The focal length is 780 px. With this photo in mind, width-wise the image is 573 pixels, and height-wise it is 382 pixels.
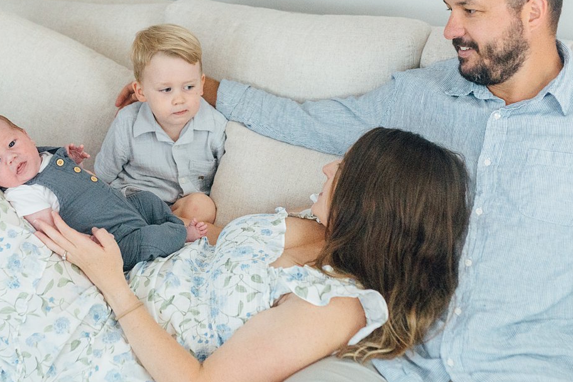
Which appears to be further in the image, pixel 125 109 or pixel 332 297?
pixel 125 109

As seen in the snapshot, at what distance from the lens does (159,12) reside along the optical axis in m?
2.35

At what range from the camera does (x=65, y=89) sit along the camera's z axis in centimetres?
215

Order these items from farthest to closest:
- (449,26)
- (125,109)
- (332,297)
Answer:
(125,109) → (449,26) → (332,297)

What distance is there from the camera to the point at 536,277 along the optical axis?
5.15 ft

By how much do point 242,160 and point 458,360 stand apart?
30.1 inches

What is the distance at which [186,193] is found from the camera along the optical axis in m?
2.06

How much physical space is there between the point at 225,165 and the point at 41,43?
664 millimetres

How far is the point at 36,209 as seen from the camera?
1671mm

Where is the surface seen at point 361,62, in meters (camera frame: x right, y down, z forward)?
(0.19, -0.32, 1.99)

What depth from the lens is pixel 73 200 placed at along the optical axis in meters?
1.72

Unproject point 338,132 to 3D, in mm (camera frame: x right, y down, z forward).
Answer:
(126, -143, 1919)

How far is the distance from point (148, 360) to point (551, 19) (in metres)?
1.10

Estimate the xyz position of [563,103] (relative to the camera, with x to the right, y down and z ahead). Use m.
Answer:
(0.56, -0.18, 1.65)

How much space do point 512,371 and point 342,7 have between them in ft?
4.27

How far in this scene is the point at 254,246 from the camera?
159 centimetres

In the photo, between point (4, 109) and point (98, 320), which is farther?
point (4, 109)

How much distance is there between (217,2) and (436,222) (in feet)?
3.69

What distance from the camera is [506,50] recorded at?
1684 mm

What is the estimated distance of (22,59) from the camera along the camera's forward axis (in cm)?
217

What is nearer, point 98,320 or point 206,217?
point 98,320

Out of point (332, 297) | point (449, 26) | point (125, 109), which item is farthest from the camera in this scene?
point (125, 109)

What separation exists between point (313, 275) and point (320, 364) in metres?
0.17
